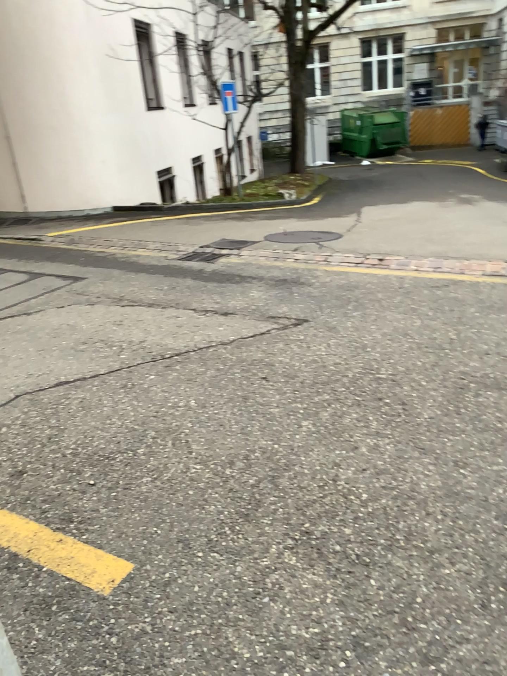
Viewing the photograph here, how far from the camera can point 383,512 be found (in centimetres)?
217

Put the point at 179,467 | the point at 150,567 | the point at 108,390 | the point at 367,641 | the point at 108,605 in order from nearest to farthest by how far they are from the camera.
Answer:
1. the point at 367,641
2. the point at 108,605
3. the point at 150,567
4. the point at 179,467
5. the point at 108,390

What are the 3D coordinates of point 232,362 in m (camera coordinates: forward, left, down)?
(3.55, 0.13, 0.20)

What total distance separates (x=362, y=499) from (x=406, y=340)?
1.69 metres

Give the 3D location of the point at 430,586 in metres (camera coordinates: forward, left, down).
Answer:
(1.82, -0.58, 0.84)

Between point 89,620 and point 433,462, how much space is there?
1516mm

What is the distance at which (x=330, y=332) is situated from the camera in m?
3.92

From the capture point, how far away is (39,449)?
8.95 ft

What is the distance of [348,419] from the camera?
9.26 feet

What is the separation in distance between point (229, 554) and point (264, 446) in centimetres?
70

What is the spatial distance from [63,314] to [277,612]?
338cm

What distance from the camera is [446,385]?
3.10 metres

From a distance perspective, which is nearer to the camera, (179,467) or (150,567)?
(150,567)

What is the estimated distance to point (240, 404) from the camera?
303 cm

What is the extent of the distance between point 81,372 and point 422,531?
7.53ft

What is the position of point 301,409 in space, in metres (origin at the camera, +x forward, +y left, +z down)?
(2.94, -0.26, 0.42)

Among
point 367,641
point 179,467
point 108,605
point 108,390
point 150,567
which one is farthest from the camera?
point 108,390

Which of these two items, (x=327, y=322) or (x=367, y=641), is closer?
(x=367, y=641)

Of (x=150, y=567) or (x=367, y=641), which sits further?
(x=150, y=567)

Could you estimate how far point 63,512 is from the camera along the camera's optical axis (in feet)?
7.47

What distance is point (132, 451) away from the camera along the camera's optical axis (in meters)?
2.66

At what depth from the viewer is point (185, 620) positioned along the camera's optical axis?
176 centimetres

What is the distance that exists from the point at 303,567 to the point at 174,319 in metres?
2.69
